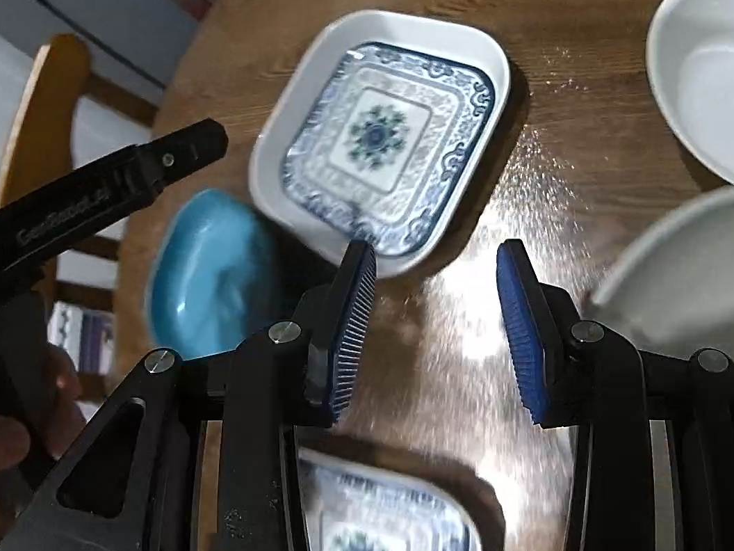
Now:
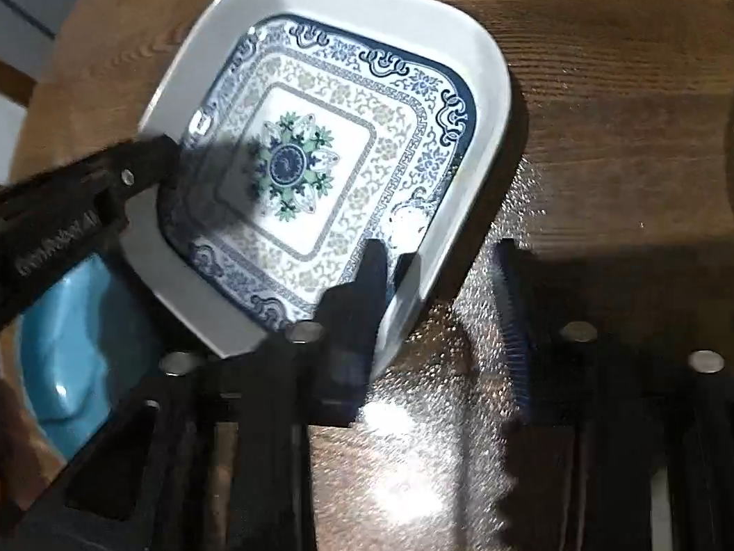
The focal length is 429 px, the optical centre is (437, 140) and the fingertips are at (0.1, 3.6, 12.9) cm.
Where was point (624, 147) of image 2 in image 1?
[594, 108]
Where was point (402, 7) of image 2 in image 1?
[448, 32]
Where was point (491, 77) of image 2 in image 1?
[501, 72]
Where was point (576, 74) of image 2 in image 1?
[561, 66]
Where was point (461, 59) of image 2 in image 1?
[485, 62]
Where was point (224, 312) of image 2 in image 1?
[331, 236]
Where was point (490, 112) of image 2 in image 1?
[500, 93]
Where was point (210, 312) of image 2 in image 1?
[321, 236]
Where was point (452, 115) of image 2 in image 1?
[480, 97]
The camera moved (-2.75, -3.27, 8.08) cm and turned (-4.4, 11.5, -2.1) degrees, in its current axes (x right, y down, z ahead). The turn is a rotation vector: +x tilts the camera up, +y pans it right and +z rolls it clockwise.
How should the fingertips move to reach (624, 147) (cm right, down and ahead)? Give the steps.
Match in image 1: (594, 108)
Lens distortion: small
Corrected for the turn = (594, 108) rotated by (4.4, -11.5, 2.1) degrees = (504, 81)
Shift in x = 504 - 624 = -120 px
Pixels from centre = 504 - 437 = 67 px
Depth = (focal length · move right - pixels from centre · move ahead) / shift = (429 · (-2.75) - 67 · 8.08) / (-120) = (-1179.75 - 541.36) / (-120) = -1721.11 / (-120) = 14.3 cm
Right of the camera ≈ 6.7 cm
Down from the camera ≈ 0.2 cm
From the fingertips = (right, down, depth) - fingertips = (6.7, 0.2, 14.3) - (0.1, 3.6, 12.9) = (6.6, -3.4, 1.4) cm
Between the fingers? no
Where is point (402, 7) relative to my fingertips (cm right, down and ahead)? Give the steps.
Match in image 1: (448, 32)
Lens distortion: small
Corrected for the turn = (448, 32) rotated by (4.4, -11.5, 2.1) degrees = (365, -7)
Shift in x = 365 - 402 = -37 px
Pixels from centre = 365 - 437 = -72 px
Depth = (focal length · move right - pixels from centre · move ahead) / shift = (429 · (-2.75) - (-72) · 8.08) / (-37) = (-1179.75 - (-581.76)) / (-37) = -597.99 / (-37) = 16.2 cm
Right of the camera ≈ -1.4 cm
Down from the camera ≈ -5.2 cm
From the fingertips = (right, down, depth) - fingertips = (-1.4, -5.2, 16.2) - (0.1, 3.6, 12.9) = (-1.5, -8.8, 3.3) cm
Between the fingers? no
